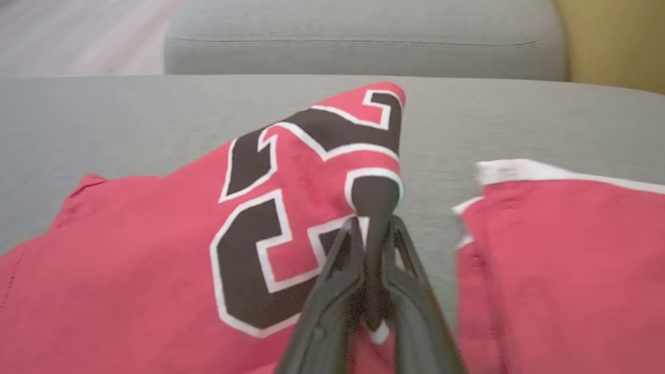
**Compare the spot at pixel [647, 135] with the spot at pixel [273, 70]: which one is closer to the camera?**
The spot at pixel [647, 135]

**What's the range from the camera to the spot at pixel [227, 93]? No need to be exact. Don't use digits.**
Thirty-two centimetres

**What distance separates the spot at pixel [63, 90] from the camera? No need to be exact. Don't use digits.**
Thirty-six centimetres

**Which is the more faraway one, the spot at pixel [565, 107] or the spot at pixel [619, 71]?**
The spot at pixel [619, 71]

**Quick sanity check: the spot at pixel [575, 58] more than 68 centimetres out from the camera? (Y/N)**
N

